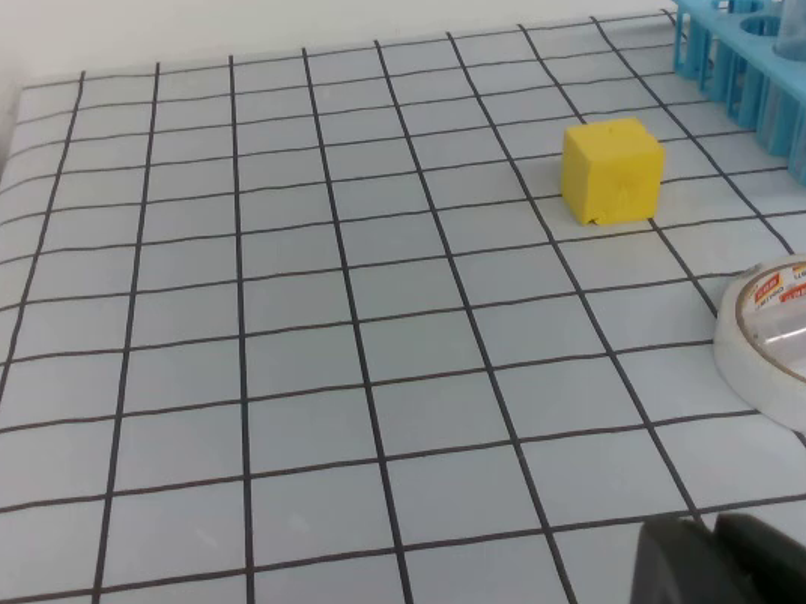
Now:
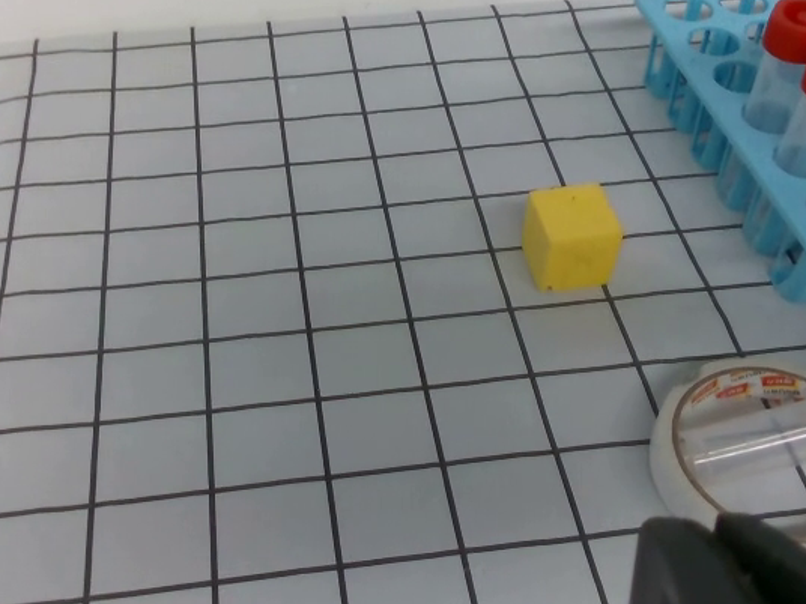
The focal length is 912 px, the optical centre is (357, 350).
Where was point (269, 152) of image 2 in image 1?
[304, 138]
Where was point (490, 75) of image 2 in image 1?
[520, 72]
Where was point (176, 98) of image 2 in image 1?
[214, 105]
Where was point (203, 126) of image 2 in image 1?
[240, 124]
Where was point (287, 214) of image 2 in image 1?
[322, 181]
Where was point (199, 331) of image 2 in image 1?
[233, 275]
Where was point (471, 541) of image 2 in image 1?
[522, 432]
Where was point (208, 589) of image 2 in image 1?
[239, 483]
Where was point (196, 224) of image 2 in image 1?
[231, 193]
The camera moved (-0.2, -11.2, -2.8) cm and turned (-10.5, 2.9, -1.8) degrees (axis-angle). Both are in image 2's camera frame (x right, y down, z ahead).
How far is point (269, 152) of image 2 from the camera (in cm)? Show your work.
In image 1: (304, 138)
Lens distortion: small
With the camera's turn undone = (304, 138) rotated by (10.5, -2.9, 1.8) degrees = (262, -52)
Shift in y = -52 - 152 = -204 px
Pixels from centre = -52 - 350 = -402 px
Depth = (focal length * move down - pixels from centre * move ahead) / shift = (912 * (-11.2) - (-402) * (-2.8)) / (-204) = (-10214.4 - 1125.6) / (-204) = -11340 / (-204) = 55.6 cm
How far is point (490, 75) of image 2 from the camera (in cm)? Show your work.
In image 1: (520, 72)
Lens distortion: small
With the camera's turn undone = (520, 72) rotated by (10.5, -2.9, 1.8) degrees = (495, -115)
Shift in y = -115 - 75 = -190 px
Pixels from centre = -115 - 350 = -465 px
Depth = (focal length * move down - pixels from centre * move ahead) / shift = (912 * (-11.2) - (-465) * (-2.8)) / (-190) = (-10214.4 - 1302) / (-190) = -11516.4 / (-190) = 60.6 cm
